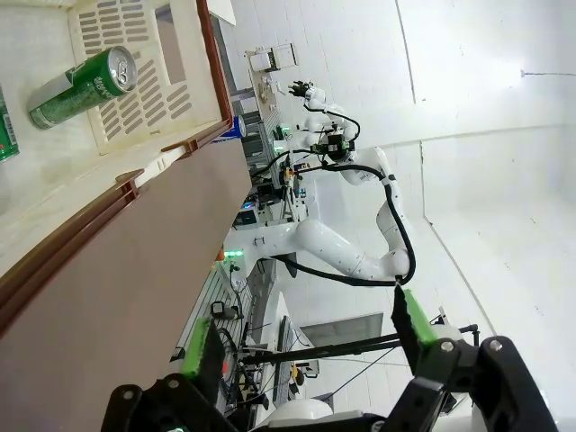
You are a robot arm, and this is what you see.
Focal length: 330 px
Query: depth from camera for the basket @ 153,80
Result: That's 362 millimeters.
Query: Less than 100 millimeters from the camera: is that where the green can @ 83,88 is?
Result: no
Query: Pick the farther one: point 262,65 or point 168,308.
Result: The more distant is point 262,65.
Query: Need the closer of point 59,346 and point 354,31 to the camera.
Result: Point 59,346 is closer to the camera.
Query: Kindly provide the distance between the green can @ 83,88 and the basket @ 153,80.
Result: They're about 121 millimeters apart.
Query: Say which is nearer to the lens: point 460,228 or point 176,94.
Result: That's point 176,94.
